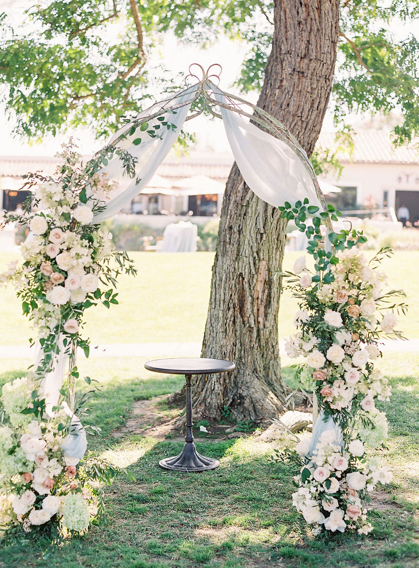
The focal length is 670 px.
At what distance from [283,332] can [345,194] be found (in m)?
15.2

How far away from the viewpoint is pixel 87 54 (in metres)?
8.10

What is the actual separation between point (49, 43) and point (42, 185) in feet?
15.0

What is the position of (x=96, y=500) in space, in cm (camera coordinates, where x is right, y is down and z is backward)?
(-70, 134, -418)

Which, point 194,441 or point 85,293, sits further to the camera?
point 194,441

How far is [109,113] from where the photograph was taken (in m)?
8.15

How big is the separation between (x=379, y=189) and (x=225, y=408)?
66.8 ft

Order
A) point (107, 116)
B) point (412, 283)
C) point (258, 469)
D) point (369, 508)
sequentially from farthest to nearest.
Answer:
point (412, 283)
point (107, 116)
point (258, 469)
point (369, 508)

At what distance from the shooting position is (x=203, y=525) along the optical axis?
4.17 meters

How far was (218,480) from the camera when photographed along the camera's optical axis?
4.99m

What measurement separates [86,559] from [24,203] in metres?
2.02

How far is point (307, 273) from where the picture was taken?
396cm

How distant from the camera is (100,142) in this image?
8.62 meters

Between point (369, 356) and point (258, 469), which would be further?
point (258, 469)

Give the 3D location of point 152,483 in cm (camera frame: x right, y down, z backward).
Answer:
(-41, 145, -494)

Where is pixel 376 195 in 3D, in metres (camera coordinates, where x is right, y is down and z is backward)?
(6.23, -3.31, -25.13)

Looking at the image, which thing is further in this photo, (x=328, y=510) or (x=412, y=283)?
(x=412, y=283)

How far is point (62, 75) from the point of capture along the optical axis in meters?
7.73

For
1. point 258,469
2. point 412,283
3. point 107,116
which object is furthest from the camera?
point 412,283

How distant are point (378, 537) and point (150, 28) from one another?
23.7 feet

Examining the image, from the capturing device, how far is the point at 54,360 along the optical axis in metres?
3.94

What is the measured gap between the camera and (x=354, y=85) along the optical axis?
8133 mm

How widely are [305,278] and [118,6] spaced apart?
6.01 m
